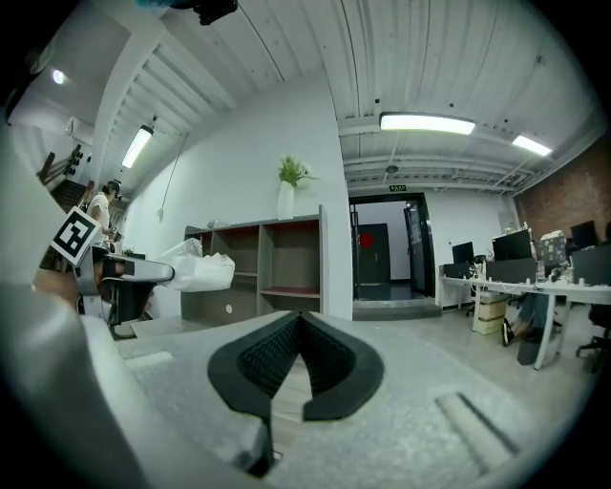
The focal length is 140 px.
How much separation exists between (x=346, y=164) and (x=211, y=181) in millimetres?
2117

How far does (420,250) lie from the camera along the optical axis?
109.98 inches

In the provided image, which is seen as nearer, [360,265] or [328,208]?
[328,208]

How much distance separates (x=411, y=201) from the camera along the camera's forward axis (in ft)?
10.15

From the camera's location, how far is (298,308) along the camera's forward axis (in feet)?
1.95

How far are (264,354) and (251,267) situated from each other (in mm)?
696

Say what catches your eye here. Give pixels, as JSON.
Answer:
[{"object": "pack", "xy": [196, 269]}]

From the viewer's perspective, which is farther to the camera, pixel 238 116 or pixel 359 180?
pixel 359 180

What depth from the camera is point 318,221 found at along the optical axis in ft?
1.74

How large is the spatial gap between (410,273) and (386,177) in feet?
7.86

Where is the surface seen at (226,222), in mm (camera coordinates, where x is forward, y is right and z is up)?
(820, -483, 129)

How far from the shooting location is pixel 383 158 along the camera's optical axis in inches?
77.31

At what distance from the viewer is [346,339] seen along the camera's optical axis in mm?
68

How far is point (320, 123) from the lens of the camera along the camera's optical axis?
738 millimetres

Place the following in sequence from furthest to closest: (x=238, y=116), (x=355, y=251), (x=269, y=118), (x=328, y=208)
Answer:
(x=355, y=251) → (x=238, y=116) → (x=269, y=118) → (x=328, y=208)

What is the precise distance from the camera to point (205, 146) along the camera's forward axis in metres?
1.12

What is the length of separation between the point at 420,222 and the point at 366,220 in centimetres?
137.3

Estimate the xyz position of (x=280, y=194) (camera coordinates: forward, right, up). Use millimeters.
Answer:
(610, -110, 213)
